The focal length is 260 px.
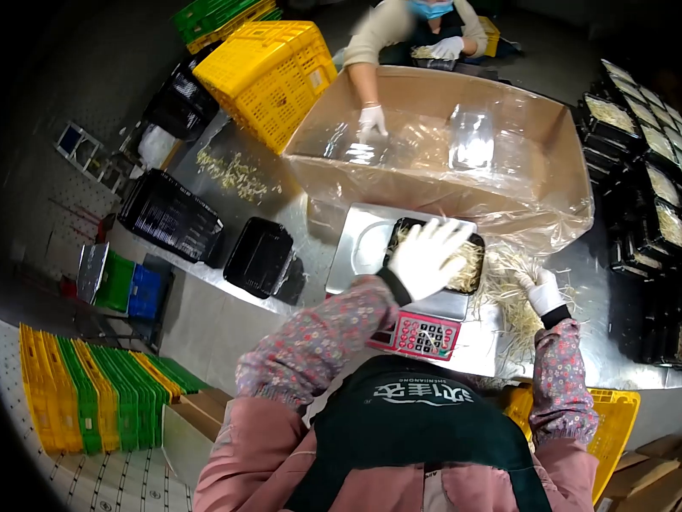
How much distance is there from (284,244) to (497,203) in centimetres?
50.6

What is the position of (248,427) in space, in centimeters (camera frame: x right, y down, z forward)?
(-10.0, 17.2, 21.4)

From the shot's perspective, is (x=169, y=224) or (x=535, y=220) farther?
(x=169, y=224)

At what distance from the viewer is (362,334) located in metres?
0.352

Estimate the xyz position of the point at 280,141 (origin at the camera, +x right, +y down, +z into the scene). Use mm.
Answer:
(-213, -379, 808)

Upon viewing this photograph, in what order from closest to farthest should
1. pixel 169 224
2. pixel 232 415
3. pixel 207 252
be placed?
pixel 232 415 < pixel 169 224 < pixel 207 252

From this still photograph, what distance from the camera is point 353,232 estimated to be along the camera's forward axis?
23.37 inches

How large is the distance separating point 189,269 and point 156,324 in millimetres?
1351

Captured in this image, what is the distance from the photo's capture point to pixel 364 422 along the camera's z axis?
25.7 centimetres

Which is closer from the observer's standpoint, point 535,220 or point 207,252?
point 535,220

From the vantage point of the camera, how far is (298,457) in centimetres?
19.1

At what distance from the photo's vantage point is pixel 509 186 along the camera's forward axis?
61.0 centimetres

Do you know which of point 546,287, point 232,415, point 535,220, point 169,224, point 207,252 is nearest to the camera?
point 232,415

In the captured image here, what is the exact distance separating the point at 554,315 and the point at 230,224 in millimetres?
904

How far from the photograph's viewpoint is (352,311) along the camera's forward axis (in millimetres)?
347

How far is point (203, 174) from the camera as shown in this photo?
0.978 m

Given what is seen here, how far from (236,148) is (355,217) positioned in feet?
2.470

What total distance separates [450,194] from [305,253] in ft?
1.342

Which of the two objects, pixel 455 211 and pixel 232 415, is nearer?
pixel 232 415

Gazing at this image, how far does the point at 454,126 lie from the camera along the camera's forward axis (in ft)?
2.174

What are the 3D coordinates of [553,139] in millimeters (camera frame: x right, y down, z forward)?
(665, -377, 567)

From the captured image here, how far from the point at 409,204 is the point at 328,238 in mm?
243

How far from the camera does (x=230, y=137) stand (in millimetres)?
1052
